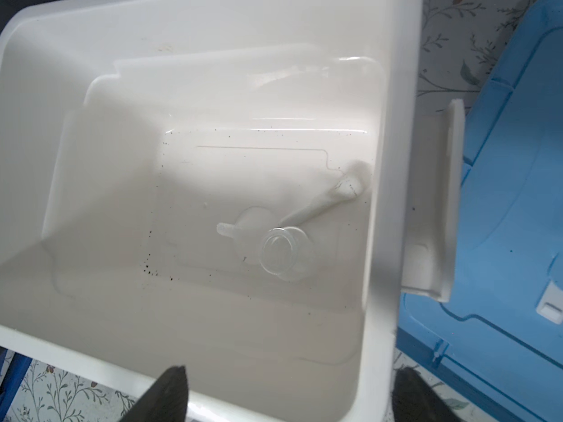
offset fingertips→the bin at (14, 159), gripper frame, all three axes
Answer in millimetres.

233 mm to the left, 8 mm up and 191 mm forward

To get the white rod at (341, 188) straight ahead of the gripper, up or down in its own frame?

down

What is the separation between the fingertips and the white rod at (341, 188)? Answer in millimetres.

222 mm

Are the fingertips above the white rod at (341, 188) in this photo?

no

